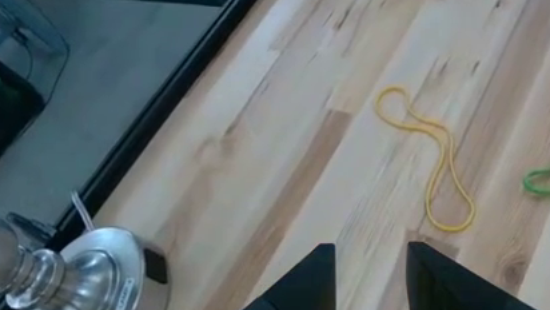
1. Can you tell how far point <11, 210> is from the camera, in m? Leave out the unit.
2.25
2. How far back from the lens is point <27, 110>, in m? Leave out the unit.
2.66
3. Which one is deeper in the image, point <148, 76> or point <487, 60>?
point <148, 76>
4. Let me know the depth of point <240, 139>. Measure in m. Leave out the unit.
0.43
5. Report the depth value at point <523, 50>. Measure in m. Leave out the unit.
0.34
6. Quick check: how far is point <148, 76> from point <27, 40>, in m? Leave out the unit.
1.38
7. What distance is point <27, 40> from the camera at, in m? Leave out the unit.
3.21
